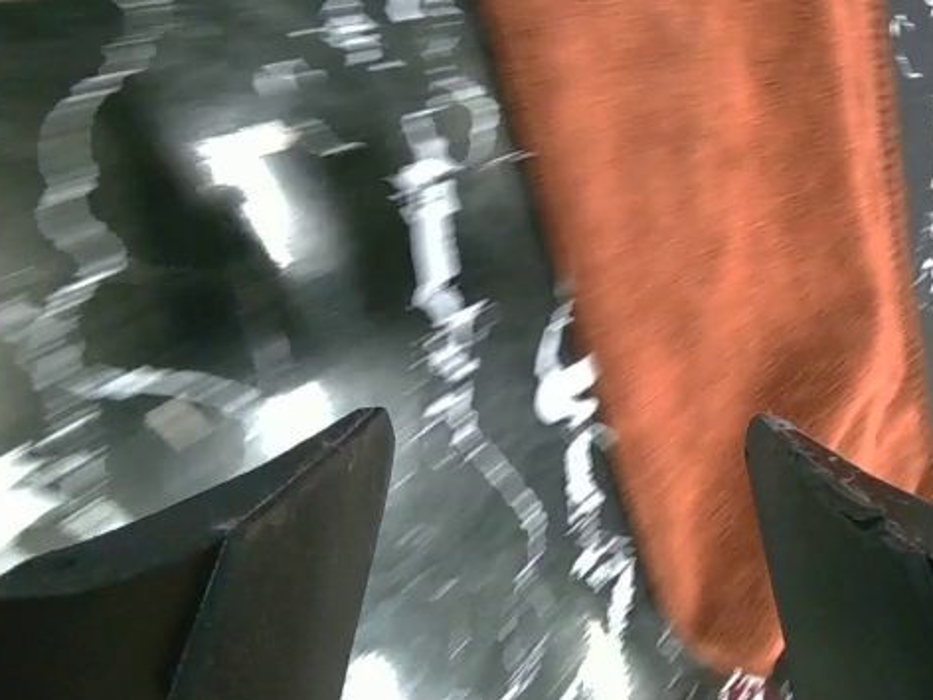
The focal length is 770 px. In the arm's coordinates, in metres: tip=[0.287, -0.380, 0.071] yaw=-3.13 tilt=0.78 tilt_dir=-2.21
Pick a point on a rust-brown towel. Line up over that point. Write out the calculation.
Rust-brown towel: at (686, 20)
Going straight down, the gripper lands at: (453, 360)
Error right in the image ≈ 0.063 m
Error up in the image ≈ 0.085 m
Image right, in the arm's axes = (cos(yaw), sin(yaw)) = (cos(-3.13), sin(-3.13)) = (-1.000, -0.012)
Image up, in the arm's axes = (-sin(yaw), cos(yaw)) = (0.012, -1.000)
Move = error right · image right + error up · image up = 0.063 · (-1.000, -0.012) + 0.085 · (0.012, -1.000) = (-0.062, -0.086) m
Goal = tip + move = (0.287, -0.380) + (-0.062, -0.086) = (0.225, -0.466) m
Length of the move = √((-0.062)² + (-0.086)²) = 0.106 m
Lined up to begin with (within 0.02 m)? 0.106 ≥ 0.02, so no
